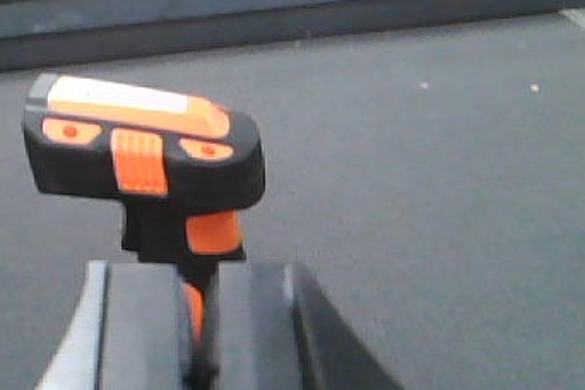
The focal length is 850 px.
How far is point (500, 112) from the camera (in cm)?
72.4
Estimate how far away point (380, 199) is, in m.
0.617
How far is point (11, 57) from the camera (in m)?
1.005
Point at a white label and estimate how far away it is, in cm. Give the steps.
Pixel: (72, 89)
Endpoints: (53, 88), (187, 101)
Size in pixels = sqrt((187 - 53)^2 + (101 - 88)^2) = 135 px
Physical size: about 5.8 cm
Distance from the camera = focal length * physical size / size in pixels = 850 * 5.8 / 135 = 36.5 cm
